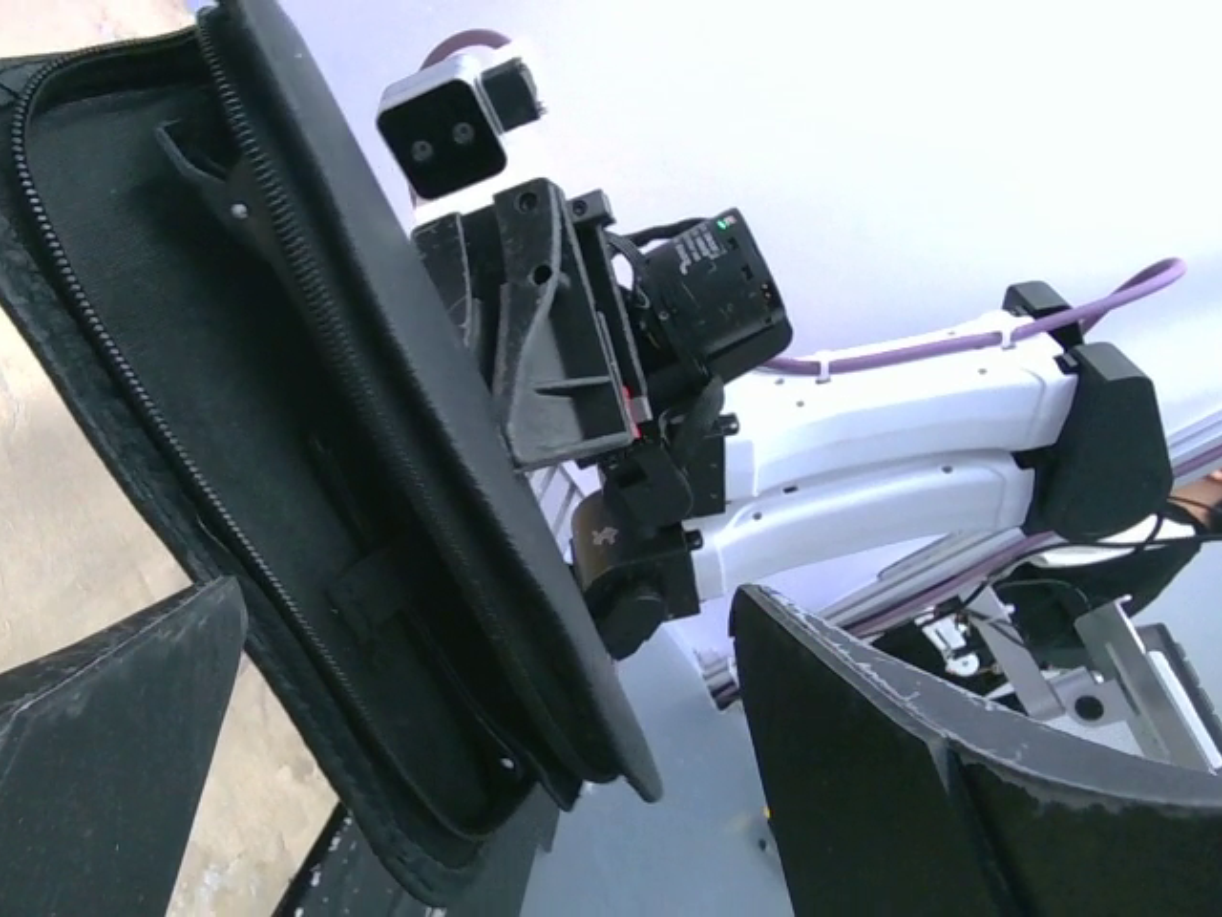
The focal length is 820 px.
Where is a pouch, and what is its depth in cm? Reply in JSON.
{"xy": [159, 195], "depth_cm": 15.6}
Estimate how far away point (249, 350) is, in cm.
16.5
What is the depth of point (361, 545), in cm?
18.0
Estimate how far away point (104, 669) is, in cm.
9.8
